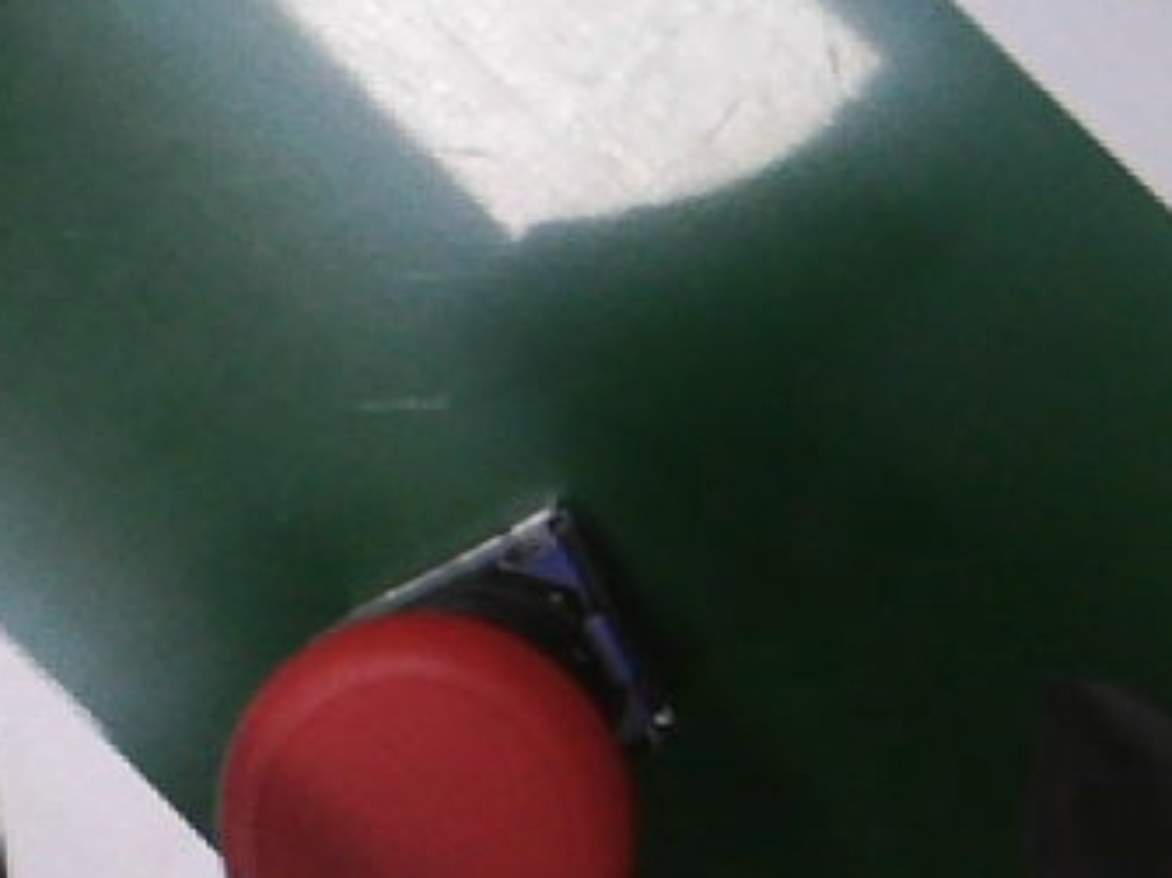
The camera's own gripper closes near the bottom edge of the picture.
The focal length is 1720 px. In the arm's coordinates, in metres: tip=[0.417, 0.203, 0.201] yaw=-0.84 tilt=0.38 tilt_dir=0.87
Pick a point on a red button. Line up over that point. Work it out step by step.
Red button: pixel (428, 802)
Going straight down, the gripper lands at: (554, 786)
Offset right in the picture ≈ -0.010 m
Offset up in the picture ≈ -0.001 m
Picture right, in the arm's axes = (cos(yaw), sin(yaw)) = (cos(-0.84), sin(-0.84)) = (0.667, -0.745)
Picture up, in the arm's axes = (-sin(yaw), cos(yaw)) = (0.745, 0.667)
Move = offset right × picture right + offset up × picture up = -0.010 × (0.667, -0.745) + (-0.001) × (0.745, 0.667) = (-0.007, 0.007) m
Goal = tip + move = (0.417, 0.203) + (-0.007, 0.007) = (0.410, 0.210) m
Distance to move = √((-0.007)² + 0.007²) = 0.010 m
Lined up before the move (within 0.02 m)? 0.010 < 0.02, so yes
